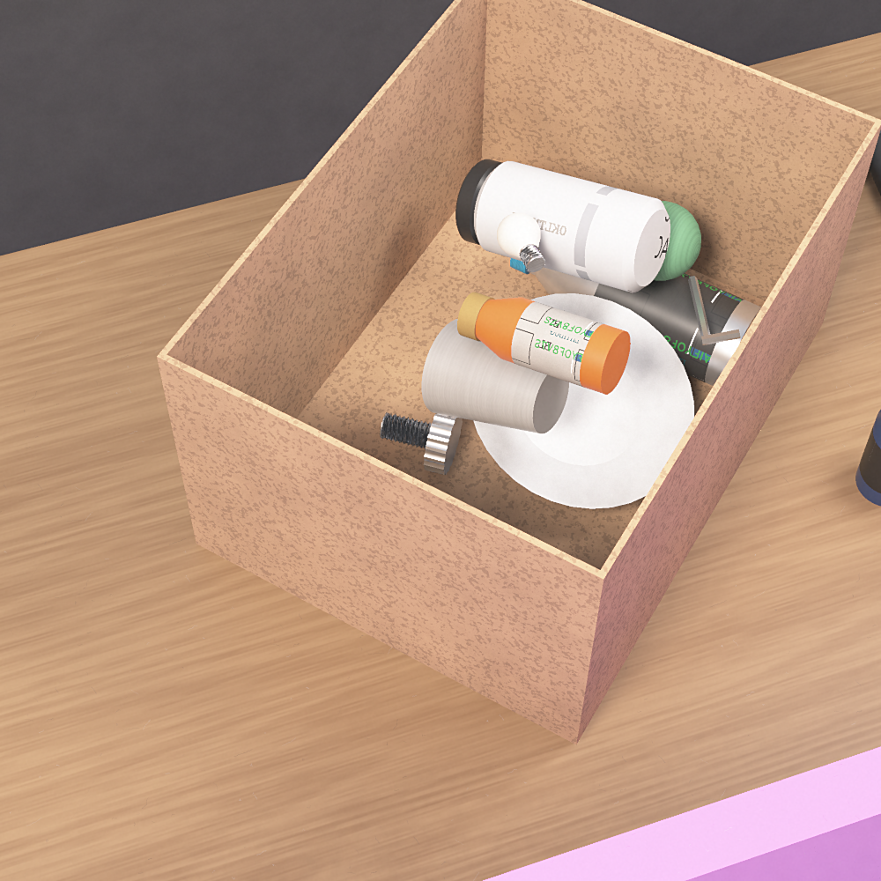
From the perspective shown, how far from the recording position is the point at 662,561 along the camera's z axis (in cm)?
116.0

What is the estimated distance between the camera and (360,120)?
1179 mm

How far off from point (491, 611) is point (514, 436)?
7.44 inches

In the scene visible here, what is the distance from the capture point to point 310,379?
1.300 m

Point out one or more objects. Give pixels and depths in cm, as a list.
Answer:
- hex key (703,320): 126.2 cm
- jar (568,222): 121.5 cm

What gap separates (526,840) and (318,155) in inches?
33.83

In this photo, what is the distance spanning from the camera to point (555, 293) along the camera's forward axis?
1328 millimetres

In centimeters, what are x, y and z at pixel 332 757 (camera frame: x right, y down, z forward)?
(-7.0, 20.6, 116.5)

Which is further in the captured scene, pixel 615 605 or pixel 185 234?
pixel 185 234

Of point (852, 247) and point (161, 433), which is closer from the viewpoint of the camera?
point (161, 433)

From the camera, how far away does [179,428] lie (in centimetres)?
112.9

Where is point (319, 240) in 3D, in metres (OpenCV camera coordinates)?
(-0.081, -0.134, 1.204)

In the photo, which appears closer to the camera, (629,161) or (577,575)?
(577,575)

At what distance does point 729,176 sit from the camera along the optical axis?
4.234 feet

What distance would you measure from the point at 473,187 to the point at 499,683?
1.138 ft

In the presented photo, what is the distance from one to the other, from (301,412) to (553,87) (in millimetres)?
302

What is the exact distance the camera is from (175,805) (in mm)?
1146

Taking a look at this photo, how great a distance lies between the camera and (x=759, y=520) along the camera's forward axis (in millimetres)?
1267
